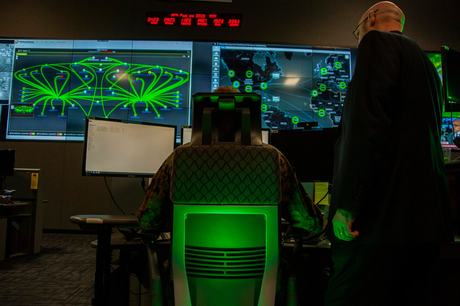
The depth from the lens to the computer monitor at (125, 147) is 2.327 metres.
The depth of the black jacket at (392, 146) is 1.352 metres.
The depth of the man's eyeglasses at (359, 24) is 1.680 metres.
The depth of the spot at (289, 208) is 1.499 metres.
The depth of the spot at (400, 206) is 1.300 metres.
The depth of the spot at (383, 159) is 1.326 metres.
